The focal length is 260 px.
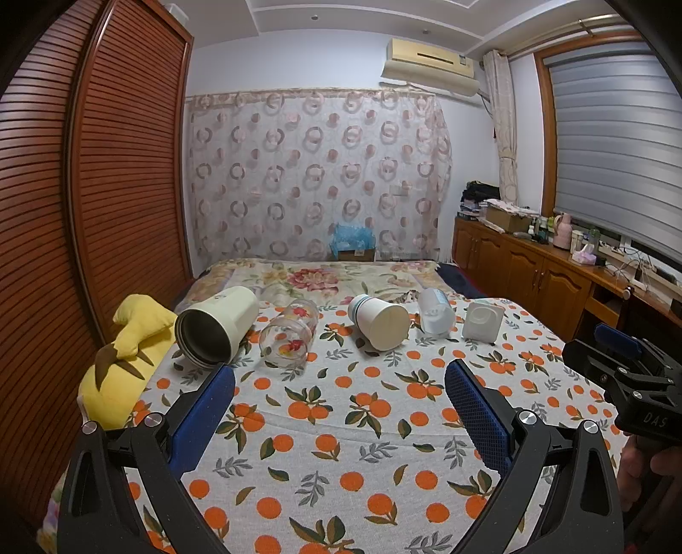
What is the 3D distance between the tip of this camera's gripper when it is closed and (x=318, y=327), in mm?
302

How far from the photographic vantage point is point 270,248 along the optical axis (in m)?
2.22

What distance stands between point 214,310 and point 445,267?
1.49 meters

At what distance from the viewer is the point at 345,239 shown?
2.19 m

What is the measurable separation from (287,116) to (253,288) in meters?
1.55

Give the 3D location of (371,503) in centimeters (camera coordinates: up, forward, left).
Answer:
(-18.0, 16.5, -2.6)

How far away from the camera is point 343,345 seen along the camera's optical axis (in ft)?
1.25

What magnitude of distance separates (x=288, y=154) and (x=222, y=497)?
7.295ft

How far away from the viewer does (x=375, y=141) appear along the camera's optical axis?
195.3cm

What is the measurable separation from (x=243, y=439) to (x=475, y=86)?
109.46 inches

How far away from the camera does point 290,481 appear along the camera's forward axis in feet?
0.60

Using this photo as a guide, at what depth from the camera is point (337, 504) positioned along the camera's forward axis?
0.17 m

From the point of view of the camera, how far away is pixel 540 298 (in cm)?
126.1

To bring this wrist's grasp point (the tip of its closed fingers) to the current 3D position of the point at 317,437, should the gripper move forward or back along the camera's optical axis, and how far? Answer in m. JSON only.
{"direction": "forward", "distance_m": 0.103}

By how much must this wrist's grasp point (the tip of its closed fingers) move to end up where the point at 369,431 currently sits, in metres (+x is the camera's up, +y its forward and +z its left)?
(-0.111, 0.110, -0.029)

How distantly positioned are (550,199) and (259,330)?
2.21 m

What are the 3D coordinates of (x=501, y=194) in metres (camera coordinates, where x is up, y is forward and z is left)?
(0.838, 1.888, -1.410)

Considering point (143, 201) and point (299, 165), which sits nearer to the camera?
point (143, 201)

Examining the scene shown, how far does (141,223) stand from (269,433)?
3.334ft

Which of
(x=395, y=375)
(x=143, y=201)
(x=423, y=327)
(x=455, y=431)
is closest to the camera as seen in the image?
(x=455, y=431)

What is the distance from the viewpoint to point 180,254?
1168mm

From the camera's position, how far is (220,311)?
1.005ft

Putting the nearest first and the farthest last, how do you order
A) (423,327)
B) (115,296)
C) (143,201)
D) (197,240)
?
(423,327) → (115,296) → (143,201) → (197,240)

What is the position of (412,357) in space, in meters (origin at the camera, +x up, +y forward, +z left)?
(-0.097, 0.355, -0.102)

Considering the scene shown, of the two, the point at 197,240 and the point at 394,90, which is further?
the point at 197,240

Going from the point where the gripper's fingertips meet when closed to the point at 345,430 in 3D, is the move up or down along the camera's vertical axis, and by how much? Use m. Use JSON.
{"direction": "down", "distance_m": 0.110}

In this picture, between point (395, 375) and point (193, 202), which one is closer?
point (395, 375)
